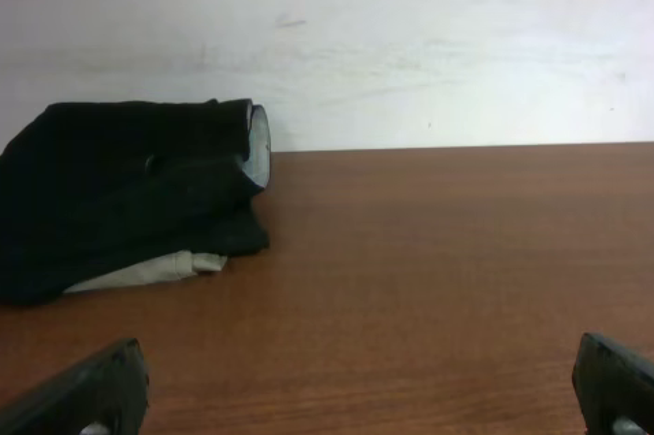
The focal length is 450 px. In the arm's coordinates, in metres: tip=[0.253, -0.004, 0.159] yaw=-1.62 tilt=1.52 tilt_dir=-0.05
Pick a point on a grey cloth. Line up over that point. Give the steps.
Grey cloth: pixel (181, 264)
Spot straight below the gripper: below the image
Gap right in the image ≈ -0.149 m
Gap up in the image ≈ 0.228 m
Image right, in the arm's axes = (cos(yaw), sin(yaw)) = (cos(-1.62), sin(-1.62)) = (-0.049, -0.999)
Image up, in the arm's axes = (-sin(yaw), cos(yaw)) = (0.999, -0.049)
Move = gap right × image right + gap up × image up = -0.149 × (-0.049, -0.999) + 0.228 × (0.999, -0.049) = (0.235, 0.138) m
Target = tip + move = (0.253, -0.004) + (0.235, 0.138) = (0.488, 0.134) m
Distance to move = √(0.235² + 0.138²) = 0.273 m
Lined up to begin with (within 0.02 m)? 0.273 ≥ 0.02, so no
